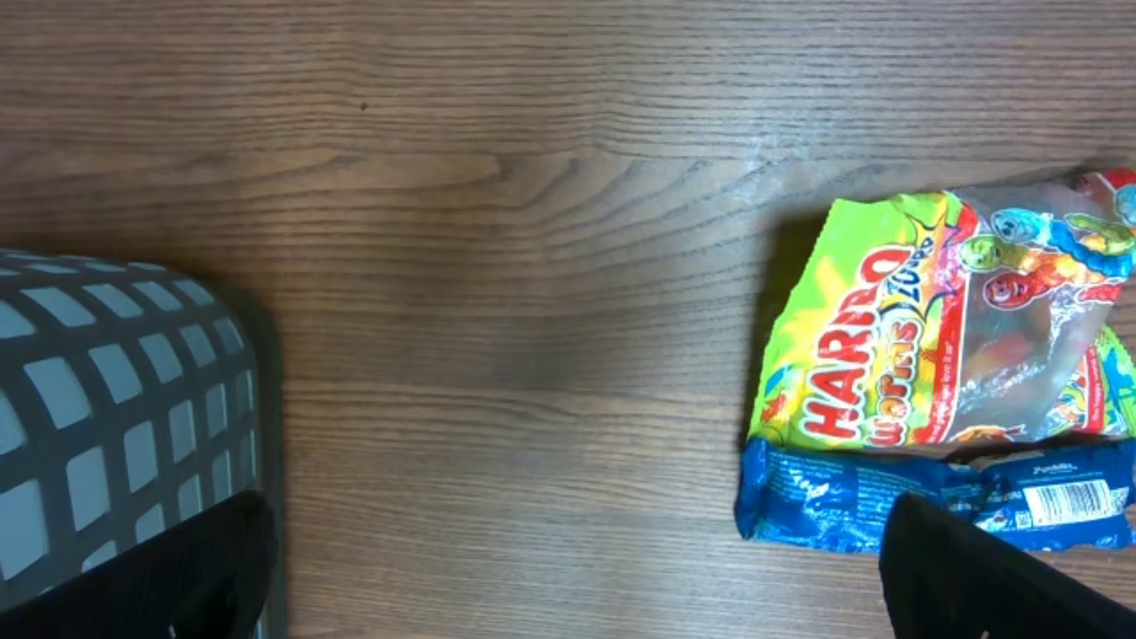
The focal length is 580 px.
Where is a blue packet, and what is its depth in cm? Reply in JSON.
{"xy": [1058, 490], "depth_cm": 26.2}
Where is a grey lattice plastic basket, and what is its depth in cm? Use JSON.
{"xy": [132, 419], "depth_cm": 19.6}
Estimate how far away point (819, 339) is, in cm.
27.3
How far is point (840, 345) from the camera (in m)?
0.272
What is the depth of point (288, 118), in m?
0.293
